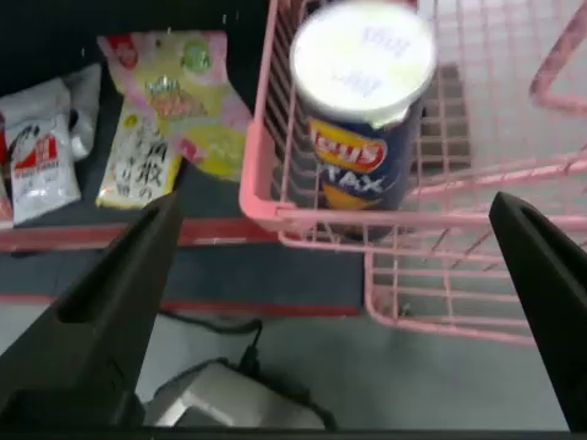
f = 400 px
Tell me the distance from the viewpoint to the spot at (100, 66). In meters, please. 0.712 m.
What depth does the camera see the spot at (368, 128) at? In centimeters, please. 18.8 cm.
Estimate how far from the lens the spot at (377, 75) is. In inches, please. 7.1 in.
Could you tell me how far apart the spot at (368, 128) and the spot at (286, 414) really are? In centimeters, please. 66.4 cm.
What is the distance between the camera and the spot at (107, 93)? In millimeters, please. 715 mm.
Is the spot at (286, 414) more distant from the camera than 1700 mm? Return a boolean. False
